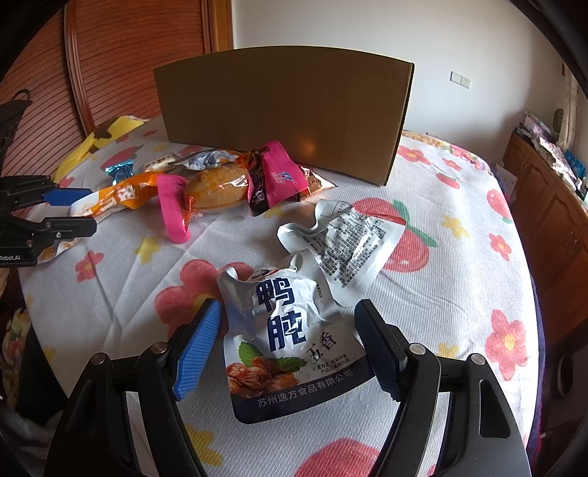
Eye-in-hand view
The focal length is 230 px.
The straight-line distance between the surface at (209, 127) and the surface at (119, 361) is 25.4cm.
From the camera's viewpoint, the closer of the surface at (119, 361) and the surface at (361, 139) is the surface at (119, 361).
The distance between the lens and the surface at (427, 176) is 22.8cm.
